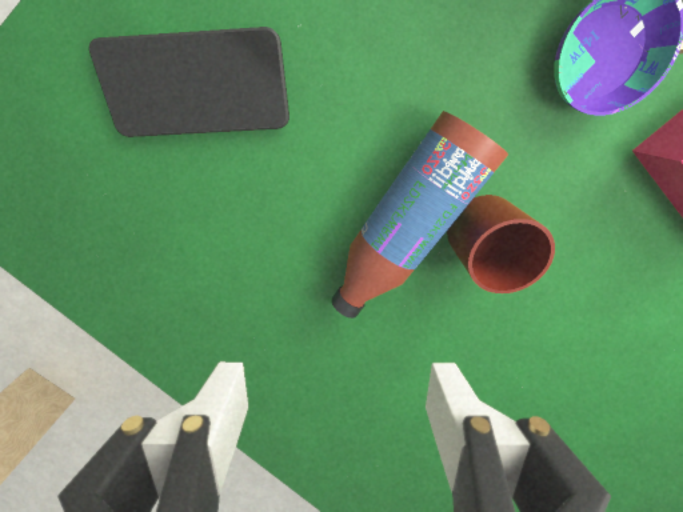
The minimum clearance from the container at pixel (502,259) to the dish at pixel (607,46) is 7.9 cm.
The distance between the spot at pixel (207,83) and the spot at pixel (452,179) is 19.7 cm.
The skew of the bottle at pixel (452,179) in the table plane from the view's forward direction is 30 degrees.
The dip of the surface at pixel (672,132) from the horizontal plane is 90 degrees.
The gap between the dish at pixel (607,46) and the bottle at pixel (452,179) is 5.5 cm.
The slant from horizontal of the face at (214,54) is 0 degrees.
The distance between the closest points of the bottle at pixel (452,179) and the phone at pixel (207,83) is 9.7 cm.
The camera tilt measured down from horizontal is 63 degrees.
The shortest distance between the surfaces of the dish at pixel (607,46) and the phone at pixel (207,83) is 19.5 cm.
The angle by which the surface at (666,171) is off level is 90 degrees.
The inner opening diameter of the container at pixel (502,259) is 5.9 cm.
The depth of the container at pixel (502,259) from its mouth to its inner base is 5.4 cm.
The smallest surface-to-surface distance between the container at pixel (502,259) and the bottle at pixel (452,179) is 1.2 cm.
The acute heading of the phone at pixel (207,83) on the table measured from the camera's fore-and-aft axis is 86 degrees.
